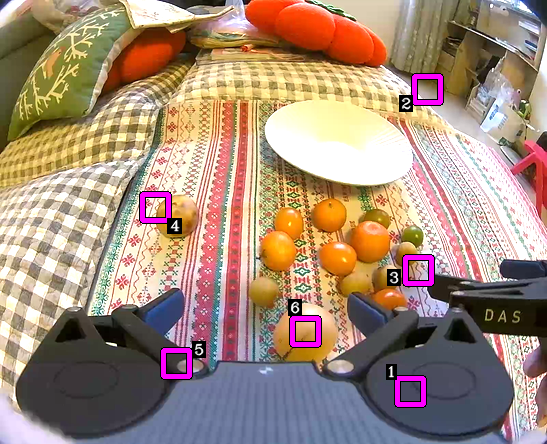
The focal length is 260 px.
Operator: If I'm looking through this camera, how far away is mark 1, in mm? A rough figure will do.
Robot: 44mm.
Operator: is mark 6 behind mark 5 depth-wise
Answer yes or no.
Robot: Yes.
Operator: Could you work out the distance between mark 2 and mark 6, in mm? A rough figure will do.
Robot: 2249mm.
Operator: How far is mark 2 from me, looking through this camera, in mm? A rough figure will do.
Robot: 1523mm.
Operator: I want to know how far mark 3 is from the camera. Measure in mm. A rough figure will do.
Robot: 250mm.
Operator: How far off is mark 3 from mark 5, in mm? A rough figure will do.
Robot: 275mm.
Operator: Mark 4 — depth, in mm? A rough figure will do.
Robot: 312mm.
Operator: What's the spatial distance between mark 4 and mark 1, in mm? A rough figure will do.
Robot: 330mm.
